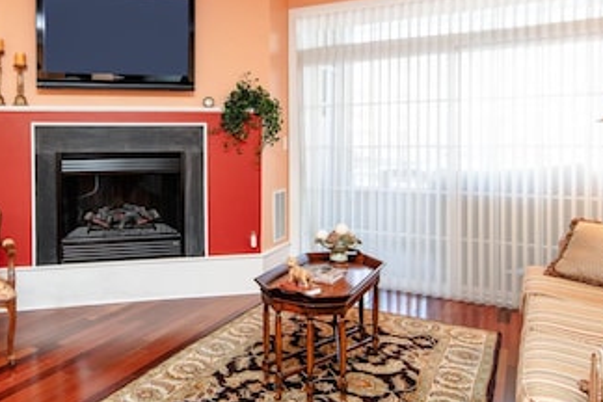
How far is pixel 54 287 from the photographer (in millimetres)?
3633

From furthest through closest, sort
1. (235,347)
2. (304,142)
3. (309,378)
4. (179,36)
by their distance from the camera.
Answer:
(304,142), (179,36), (235,347), (309,378)

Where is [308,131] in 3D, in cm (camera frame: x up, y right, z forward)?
(65, 3, 473)

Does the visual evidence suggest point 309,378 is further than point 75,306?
No

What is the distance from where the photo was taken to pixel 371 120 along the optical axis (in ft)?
14.9

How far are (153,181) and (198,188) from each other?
1.33 feet

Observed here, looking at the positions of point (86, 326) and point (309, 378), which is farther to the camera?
point (86, 326)

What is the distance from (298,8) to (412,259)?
2417mm

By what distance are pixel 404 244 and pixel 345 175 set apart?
0.74 meters

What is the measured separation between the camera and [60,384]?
2.53 meters

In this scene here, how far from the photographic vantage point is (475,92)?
4.24 metres

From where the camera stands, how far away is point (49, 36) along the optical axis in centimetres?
349

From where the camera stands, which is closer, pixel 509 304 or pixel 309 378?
pixel 309 378

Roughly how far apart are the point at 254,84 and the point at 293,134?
2.31 feet

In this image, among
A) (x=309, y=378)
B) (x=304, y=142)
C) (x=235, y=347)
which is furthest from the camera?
(x=304, y=142)

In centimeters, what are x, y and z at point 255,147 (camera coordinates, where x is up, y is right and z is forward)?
(46, -41, 430)

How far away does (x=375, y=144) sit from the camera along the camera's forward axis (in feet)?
14.9

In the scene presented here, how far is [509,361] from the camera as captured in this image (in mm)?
3332

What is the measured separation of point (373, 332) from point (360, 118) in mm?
1892

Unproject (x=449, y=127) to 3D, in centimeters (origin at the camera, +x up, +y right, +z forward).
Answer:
(60, 111, 434)

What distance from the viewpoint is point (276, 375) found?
2.71m

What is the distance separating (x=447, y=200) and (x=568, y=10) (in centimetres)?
158

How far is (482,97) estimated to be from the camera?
4.23 meters
